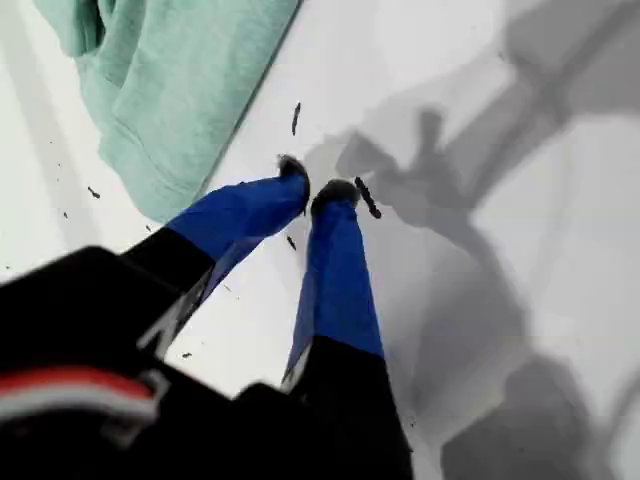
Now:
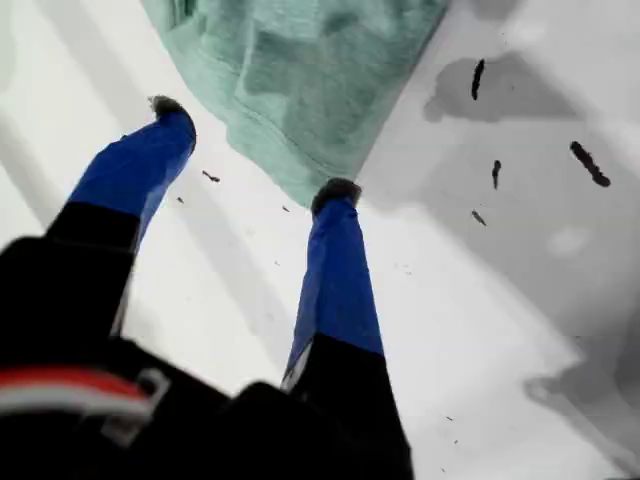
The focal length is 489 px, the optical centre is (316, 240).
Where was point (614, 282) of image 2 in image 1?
[386, 308]
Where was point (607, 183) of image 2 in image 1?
[379, 215]
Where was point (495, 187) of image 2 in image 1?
[304, 215]
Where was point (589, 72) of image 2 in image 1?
[365, 120]
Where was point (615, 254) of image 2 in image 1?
[386, 282]
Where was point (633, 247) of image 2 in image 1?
[398, 276]
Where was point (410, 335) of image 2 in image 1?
[235, 357]
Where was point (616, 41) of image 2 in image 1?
[382, 96]
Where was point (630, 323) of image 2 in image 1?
[398, 349]
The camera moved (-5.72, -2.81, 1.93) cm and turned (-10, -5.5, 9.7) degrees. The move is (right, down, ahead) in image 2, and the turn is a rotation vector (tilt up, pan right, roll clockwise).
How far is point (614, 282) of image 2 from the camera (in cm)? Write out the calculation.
Same point in image 1: (386, 308)
Lens distortion: small
Corrected for the turn = (386, 308) rotated by (10, 5.5, -9.7) degrees = (437, 206)
Disparity in x = 437 - 614 = -177 px
Pixels from centre = 437 - 316 = 121 px
Depth = (focal length * move right - pixels from centre * move ahead) / disparity = (489 * (-5.72) - 121 * 1.93) / (-177) = (-2797.08 - 233.53) / (-177) = -3030.61 / (-177) = 17.1 cm
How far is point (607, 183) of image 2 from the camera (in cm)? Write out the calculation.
Same point in image 1: (379, 215)
Lens distortion: small
Corrected for the turn = (379, 215) rotated by (10, 5.5, -9.7) degrees = (417, 112)
Disparity in x = 417 - 607 = -190 px
Pixels from centre = 417 - 316 = 101 px
Depth = (focal length * move right - pixels from centre * move ahead) / disparity = (489 * (-5.72) - 101 * 1.93) / (-190) = (-2797.08 - 194.93) / (-190) = -2992.01 / (-190) = 15.7 cm
